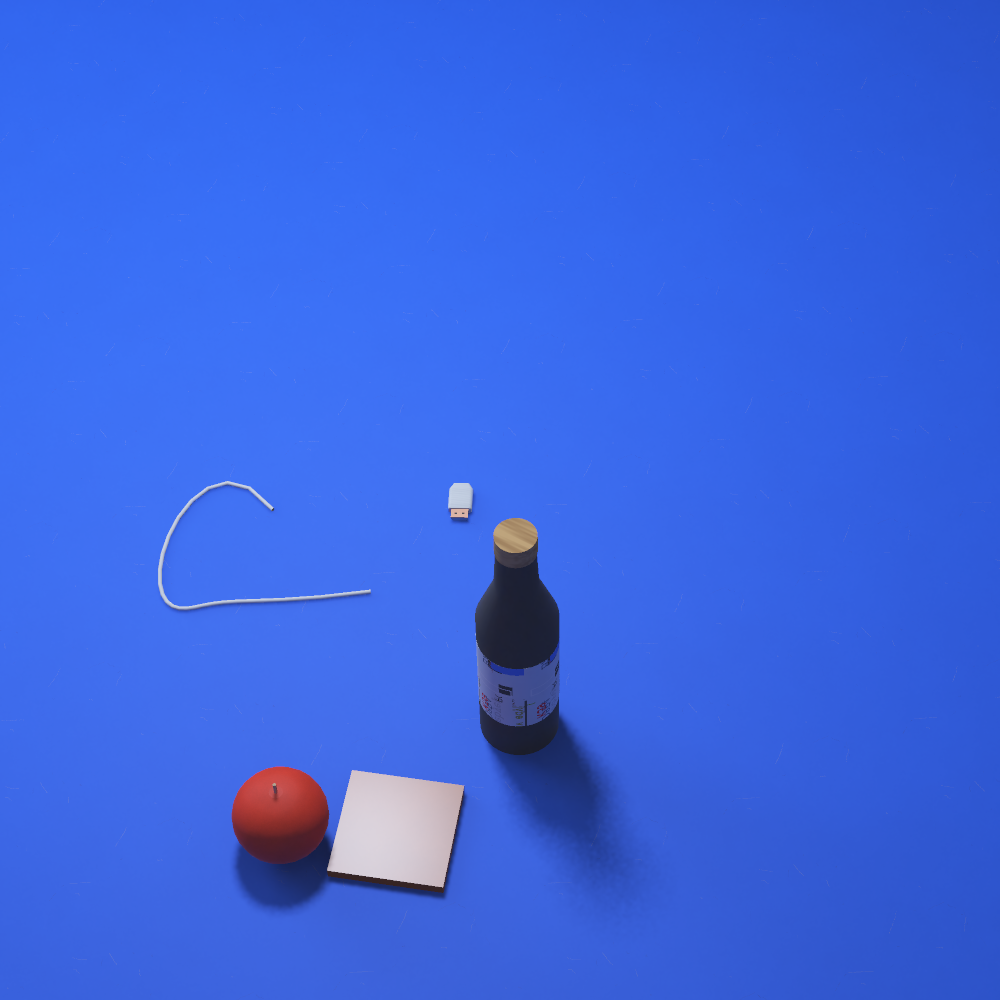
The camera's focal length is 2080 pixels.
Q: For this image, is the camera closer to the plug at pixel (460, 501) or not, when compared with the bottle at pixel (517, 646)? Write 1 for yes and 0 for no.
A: 0
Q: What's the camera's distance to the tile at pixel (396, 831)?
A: approximately 151 cm
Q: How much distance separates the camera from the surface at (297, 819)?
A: approximately 147 cm
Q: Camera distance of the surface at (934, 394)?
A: approximately 178 cm
